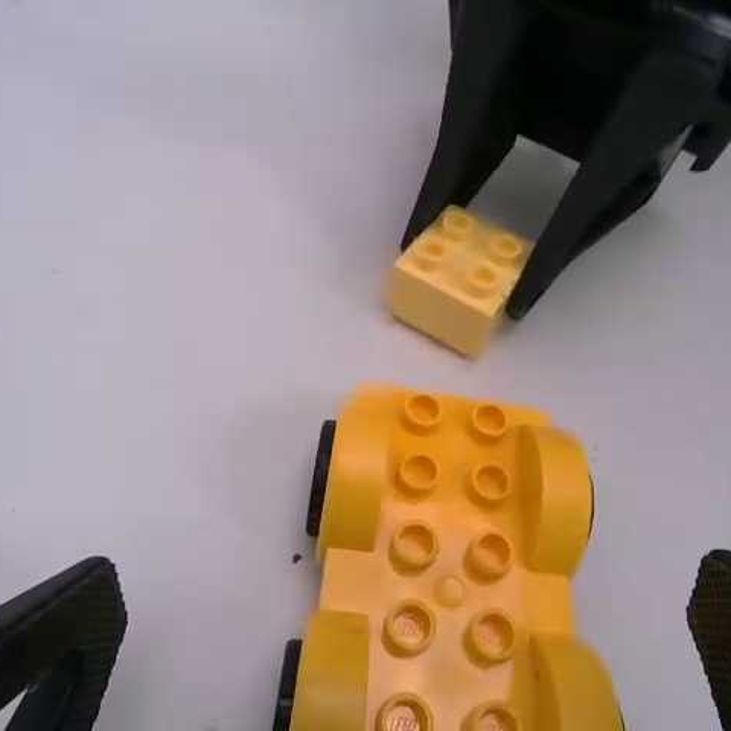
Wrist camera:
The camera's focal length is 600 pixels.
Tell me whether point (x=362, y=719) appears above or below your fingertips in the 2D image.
Below.
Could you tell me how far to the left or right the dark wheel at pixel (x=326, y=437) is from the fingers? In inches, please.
Left: 0.7 in.
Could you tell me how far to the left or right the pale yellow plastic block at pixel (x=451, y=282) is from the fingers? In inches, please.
Right: 0.5 in.
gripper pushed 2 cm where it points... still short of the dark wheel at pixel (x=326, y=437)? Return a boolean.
True
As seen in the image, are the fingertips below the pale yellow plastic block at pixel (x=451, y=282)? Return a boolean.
True.
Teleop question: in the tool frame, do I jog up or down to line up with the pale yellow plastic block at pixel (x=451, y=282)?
Up.
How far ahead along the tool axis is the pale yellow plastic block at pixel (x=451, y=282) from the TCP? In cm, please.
Around 9.4 cm.
